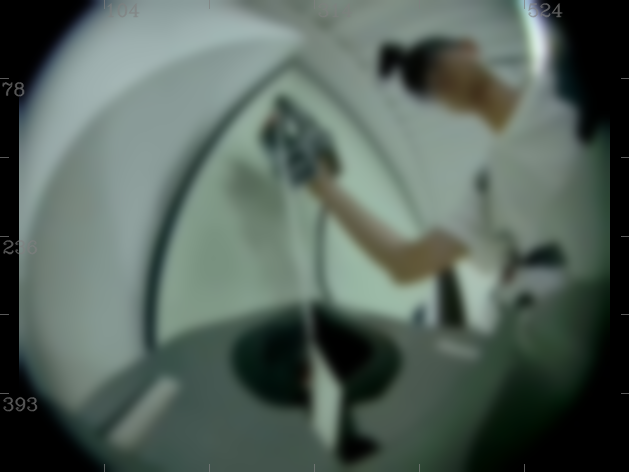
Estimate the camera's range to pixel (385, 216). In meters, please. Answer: ~0.948 metres
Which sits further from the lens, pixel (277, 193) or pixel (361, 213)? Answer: pixel (277, 193)
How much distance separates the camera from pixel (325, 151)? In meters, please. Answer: ~0.239 metres
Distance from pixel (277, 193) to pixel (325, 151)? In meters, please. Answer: ~0.170 metres
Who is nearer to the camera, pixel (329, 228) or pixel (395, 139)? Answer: pixel (329, 228)
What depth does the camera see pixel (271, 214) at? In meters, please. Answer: ~0.330 metres
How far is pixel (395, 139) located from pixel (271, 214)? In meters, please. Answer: ~1.594 metres
